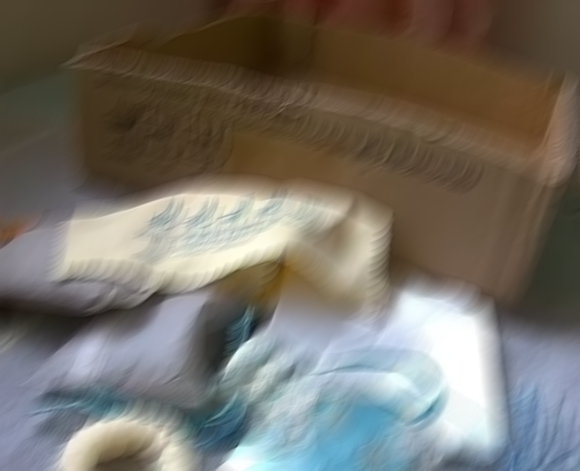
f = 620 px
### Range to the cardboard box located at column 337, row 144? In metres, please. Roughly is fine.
0.28

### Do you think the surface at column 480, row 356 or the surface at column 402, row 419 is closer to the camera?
surface at column 402, row 419

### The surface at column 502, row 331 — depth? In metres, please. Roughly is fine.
0.28

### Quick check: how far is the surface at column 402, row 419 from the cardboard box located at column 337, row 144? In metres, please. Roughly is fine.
0.13

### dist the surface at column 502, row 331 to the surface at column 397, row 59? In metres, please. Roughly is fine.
0.29

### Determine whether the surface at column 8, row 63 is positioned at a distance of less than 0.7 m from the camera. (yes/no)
yes

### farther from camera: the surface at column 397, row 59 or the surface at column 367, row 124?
surface at column 397, row 59

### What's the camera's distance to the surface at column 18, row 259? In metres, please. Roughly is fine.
0.23

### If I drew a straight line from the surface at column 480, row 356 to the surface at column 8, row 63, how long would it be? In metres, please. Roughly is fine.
0.48

